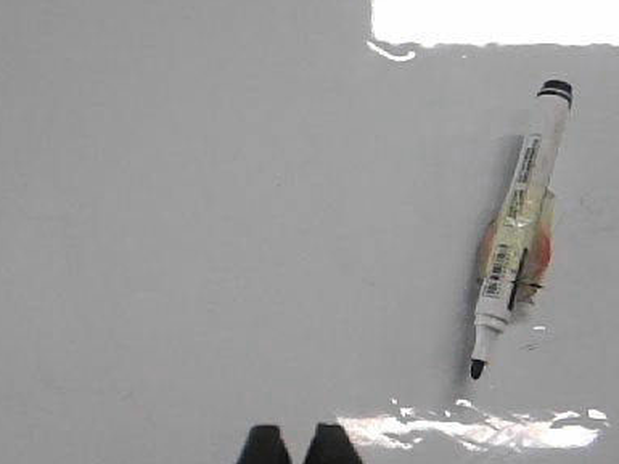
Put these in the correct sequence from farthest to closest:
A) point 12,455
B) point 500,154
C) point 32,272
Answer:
point 500,154, point 32,272, point 12,455

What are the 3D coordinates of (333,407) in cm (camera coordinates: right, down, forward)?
(1.0, 7.4, 33.3)

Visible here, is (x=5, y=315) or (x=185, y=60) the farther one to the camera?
(x=185, y=60)

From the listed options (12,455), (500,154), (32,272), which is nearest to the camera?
(12,455)

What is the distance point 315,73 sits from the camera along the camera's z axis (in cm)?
38.4

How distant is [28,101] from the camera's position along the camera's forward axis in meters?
0.374

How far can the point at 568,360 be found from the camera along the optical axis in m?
0.342

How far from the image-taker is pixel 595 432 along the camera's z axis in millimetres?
333

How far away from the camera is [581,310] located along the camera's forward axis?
1.146ft

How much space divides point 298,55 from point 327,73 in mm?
17

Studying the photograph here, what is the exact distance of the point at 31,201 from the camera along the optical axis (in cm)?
35.8

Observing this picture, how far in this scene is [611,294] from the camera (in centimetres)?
35.2

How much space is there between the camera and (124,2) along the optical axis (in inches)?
15.53

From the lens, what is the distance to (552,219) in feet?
1.191

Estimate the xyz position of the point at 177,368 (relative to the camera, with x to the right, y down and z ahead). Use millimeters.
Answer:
(-56, 58, 335)

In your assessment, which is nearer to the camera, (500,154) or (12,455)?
(12,455)

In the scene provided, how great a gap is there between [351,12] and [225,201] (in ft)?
0.383

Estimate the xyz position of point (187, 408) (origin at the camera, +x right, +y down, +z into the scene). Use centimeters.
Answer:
(-5.1, 7.4, 33.0)

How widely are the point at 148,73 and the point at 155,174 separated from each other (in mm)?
53

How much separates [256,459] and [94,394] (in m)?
0.247

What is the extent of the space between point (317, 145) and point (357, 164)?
0.021m

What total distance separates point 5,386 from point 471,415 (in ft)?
0.644

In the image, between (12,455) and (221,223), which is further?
(221,223)
